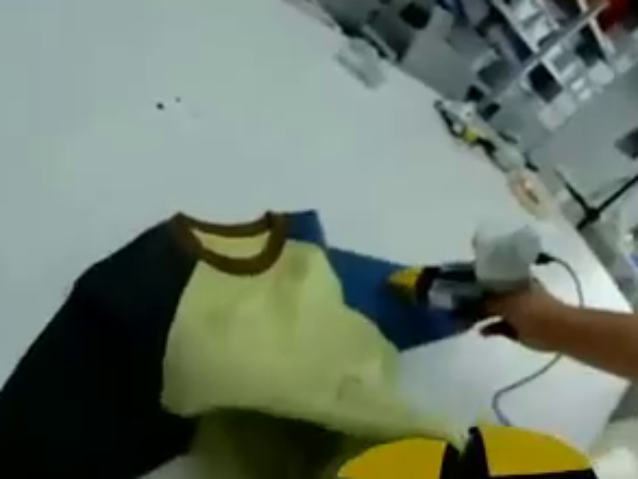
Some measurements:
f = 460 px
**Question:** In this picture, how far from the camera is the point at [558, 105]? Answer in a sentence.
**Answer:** From the viewpoint of this photo, the point at [558, 105] is 178.7 inches away.

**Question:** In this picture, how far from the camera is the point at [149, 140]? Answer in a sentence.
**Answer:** From the viewpoint of this photo, the point at [149, 140] is 18.0 inches away.

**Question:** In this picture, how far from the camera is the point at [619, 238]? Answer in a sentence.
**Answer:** From the viewpoint of this photo, the point at [619, 238] is 118.9 inches away.

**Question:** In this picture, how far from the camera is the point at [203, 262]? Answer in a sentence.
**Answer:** From the viewpoint of this photo, the point at [203, 262] is 16.0 inches away.

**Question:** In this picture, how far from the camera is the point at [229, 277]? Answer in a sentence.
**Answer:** From the viewpoint of this photo, the point at [229, 277] is 16.3 inches away.

